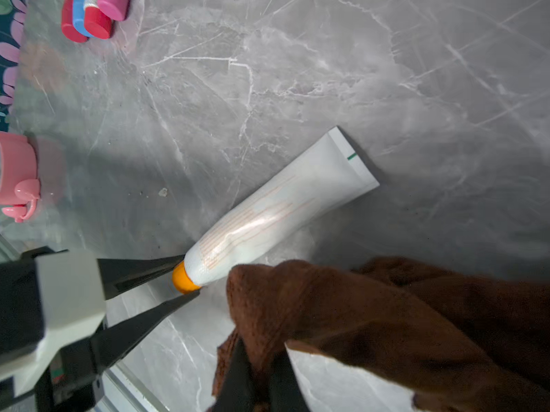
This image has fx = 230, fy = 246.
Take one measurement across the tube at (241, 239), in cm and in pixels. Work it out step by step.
True span: about 17.8 cm
Opposite edges: (177, 288), (357, 155)
Span in the image = sqrt((357 - 177)^2 + (288 - 155)^2) = 224 px
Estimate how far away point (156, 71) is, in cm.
26.1
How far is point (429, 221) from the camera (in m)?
0.137
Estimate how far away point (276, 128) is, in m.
0.186
